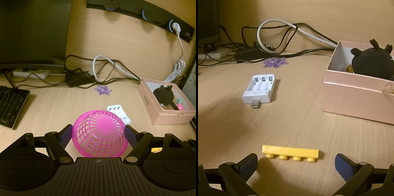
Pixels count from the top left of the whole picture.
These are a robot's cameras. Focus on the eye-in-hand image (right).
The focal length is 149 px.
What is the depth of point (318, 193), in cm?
13.3
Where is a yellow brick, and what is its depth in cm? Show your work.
Pixel: (290, 153)
Edge pixels: (261, 151), (318, 156)
Size in the image = √((318 - 261)² + (156 - 151)²) = 57 px
True size ≈ 6.4 cm
Distance = focal length · true size / size in the image = 149 · 6.4 / 57 = 16.7 cm
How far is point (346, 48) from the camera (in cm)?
30.5
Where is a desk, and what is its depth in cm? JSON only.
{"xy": [214, 129], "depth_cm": 20.3}
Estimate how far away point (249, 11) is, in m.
0.366
